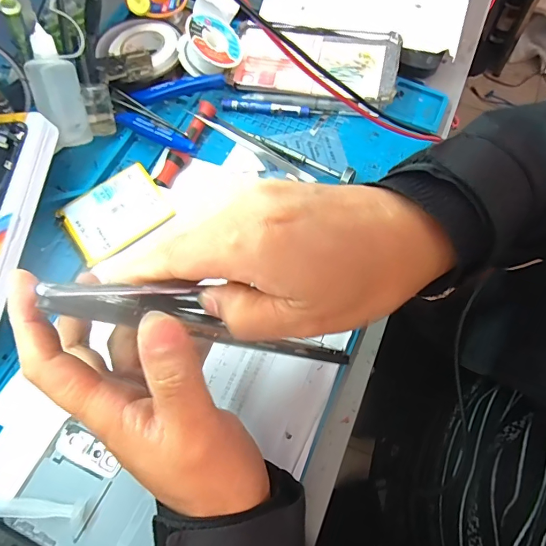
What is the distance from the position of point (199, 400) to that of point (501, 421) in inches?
10.08

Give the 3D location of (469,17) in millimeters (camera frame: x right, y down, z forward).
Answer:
(217, -280, 444)

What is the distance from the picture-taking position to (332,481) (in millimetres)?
278

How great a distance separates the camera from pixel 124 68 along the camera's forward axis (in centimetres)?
39.8

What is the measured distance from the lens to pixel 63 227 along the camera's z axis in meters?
0.355

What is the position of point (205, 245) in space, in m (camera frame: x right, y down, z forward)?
(-0.027, -0.011, 0.172)

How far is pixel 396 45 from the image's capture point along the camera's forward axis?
0.398 meters

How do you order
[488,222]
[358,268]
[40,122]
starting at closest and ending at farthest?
[358,268] → [488,222] → [40,122]

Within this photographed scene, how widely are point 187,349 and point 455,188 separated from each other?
14.5 centimetres

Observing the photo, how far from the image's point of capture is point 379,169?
0.379 metres

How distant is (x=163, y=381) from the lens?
6.63 inches

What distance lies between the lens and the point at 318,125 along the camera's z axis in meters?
0.401

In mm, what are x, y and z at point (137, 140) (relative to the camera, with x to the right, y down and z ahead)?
(-123, -121, 396)

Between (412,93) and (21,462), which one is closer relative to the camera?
(21,462)

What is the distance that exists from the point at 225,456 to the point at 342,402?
0.149 m

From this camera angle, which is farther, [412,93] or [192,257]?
[412,93]

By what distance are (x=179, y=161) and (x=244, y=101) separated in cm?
9.1

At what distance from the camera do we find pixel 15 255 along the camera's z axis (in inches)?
12.05

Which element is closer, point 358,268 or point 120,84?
point 358,268

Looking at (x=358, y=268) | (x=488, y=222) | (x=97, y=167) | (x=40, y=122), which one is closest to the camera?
(x=358, y=268)

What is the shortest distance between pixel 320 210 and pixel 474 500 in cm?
26.2

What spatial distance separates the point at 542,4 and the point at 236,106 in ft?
4.622

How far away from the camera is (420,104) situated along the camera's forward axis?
410mm
